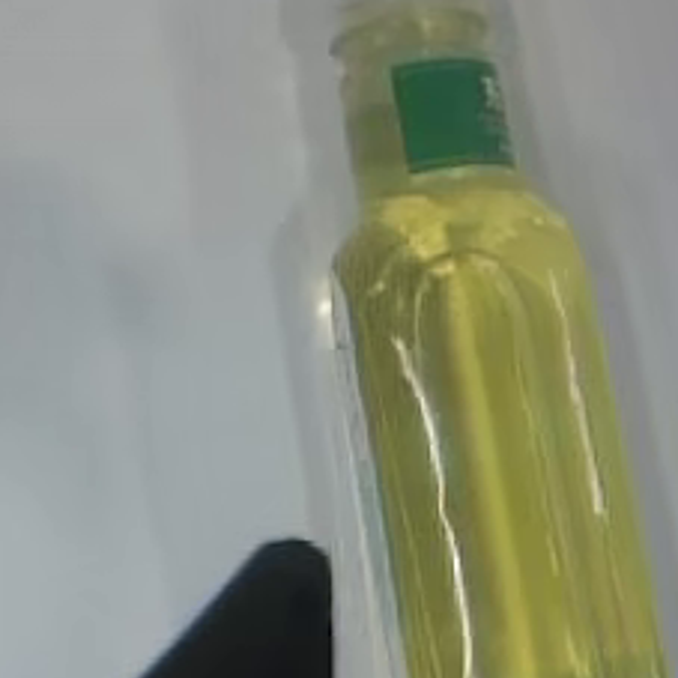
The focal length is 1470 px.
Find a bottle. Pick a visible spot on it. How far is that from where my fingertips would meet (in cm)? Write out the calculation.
Where the fingertips would meet: at (549, 641), depth ≈ 12.0 cm
Bottle: at (503, 509), depth ≈ 33.1 cm
Forward = object depth − fingertip depth = 33.1 − 12.0 = 21.1 cm
Right of the fingertips ≈ -0.6 cm
Down from the fingertips ≈ 2.6 cm
Distance = √(forward² + right² + down²) = √(21.1² + (-0.6)² + 2.6²) = 21.3 cm
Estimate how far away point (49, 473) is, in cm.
37.2
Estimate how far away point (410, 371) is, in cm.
33.2
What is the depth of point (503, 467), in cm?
33.2
